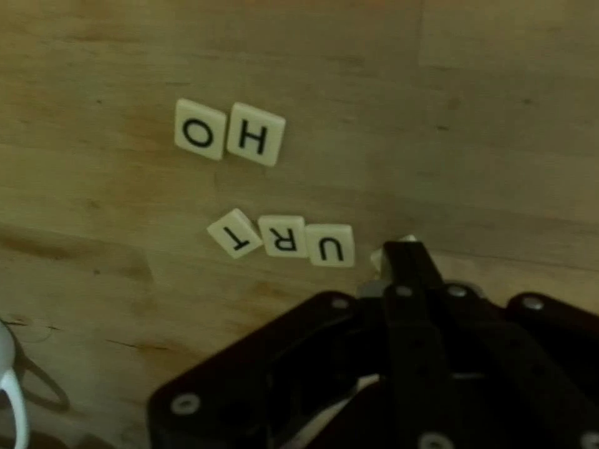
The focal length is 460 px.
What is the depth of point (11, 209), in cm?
22.3
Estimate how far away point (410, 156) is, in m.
0.154
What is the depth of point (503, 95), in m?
0.135
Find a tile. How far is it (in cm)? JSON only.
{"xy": [255, 125], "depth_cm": 15.7}
